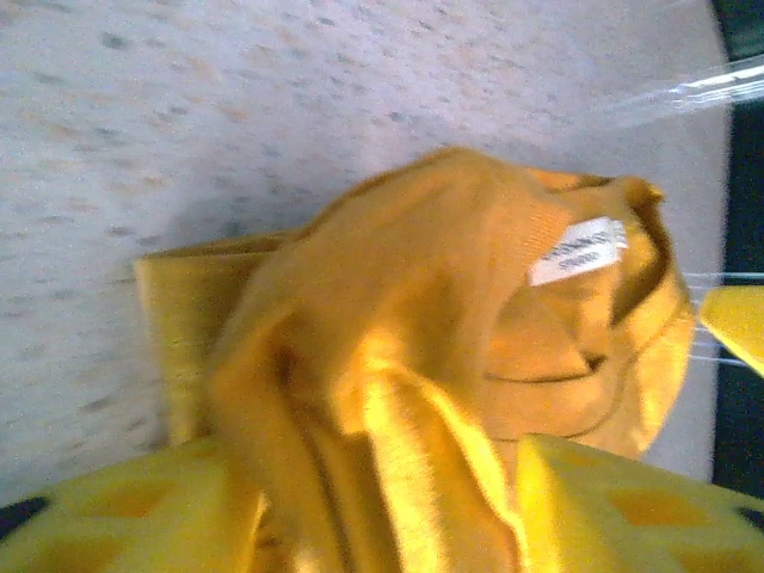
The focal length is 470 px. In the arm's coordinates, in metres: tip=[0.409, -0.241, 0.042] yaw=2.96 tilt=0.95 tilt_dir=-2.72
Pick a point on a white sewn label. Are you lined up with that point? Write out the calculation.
White sewn label: at (587, 247)
Going straight down, the gripper lands at: (388, 456)
Gap right in the picture ≈ 0.094 m
Gap up in the picture ≈ 0.048 m
Picture right, in the arm's axes = (cos(yaw), sin(yaw)) = (cos(2.96), sin(2.96)) = (-0.984, 0.181)
Picture up, in the arm's axes = (-sin(yaw), cos(yaw)) = (-0.181, -0.984)
Move = gap right · picture right + gap up · picture up = 0.094 · (-0.984, 0.181) + 0.048 · (-0.181, -0.984) = (-0.101, -0.030) m
Goal = tip + move = (0.409, -0.241) + (-0.101, -0.030) = (0.308, -0.271) m
Length of the move = √((-0.101)² + (-0.030)²) = 0.105 m
Lined up (within 0.02 m)? 0.105 ≥ 0.02, so no
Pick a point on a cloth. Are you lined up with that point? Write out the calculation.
Cloth: at (370, 355)
Going straight down, the gripper lands at: (388, 456)
Gap right in the picture ≈ -0.012 m
Gap up in the picture ≈ 0.022 m
Picture right, in the arm's axes = (cos(yaw), sin(yaw)) = (cos(2.96), sin(2.96)) = (-0.984, 0.181)
Picture up, in the arm's axes = (-sin(yaw), cos(yaw)) = (-0.181, -0.984)
Move = gap right · picture right + gap up · picture up = -0.012 · (-0.984, 0.181) + 0.022 · (-0.181, -0.984) = (0.008, -0.024) m
Goal = tip + move = (0.409, -0.241) + (0.008, -0.024) = (0.417, -0.265) m
Length of the move = √(0.008² + (-0.024)²) = 0.025 m
Lined up (within 0.02 m)? 0.025 ≥ 0.02, so no
